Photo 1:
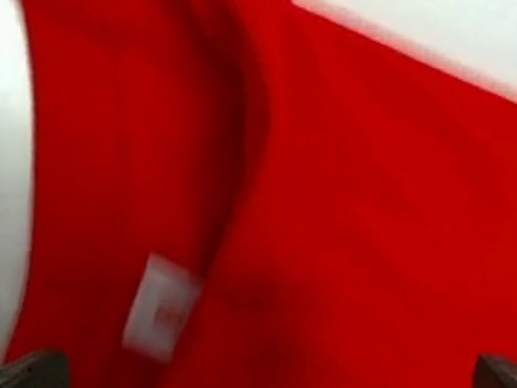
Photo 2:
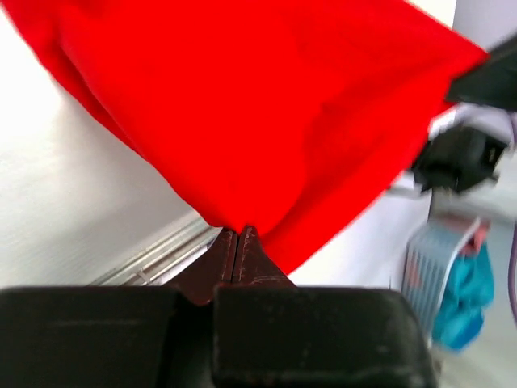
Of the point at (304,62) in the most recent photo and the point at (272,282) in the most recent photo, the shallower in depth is the point at (272,282) in the most recent photo.
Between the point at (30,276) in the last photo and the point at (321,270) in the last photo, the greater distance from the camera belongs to the point at (321,270) in the last photo.
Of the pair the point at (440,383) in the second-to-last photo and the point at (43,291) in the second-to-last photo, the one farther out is the point at (440,383) in the second-to-last photo.
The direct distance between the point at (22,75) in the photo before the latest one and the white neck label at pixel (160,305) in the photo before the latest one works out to 6.8 cm.
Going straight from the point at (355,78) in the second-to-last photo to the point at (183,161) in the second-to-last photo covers 5.7 cm.
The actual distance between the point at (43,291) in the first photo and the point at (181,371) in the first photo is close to 4.5 cm.
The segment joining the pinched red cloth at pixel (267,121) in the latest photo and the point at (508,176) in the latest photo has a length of 33.2 cm.
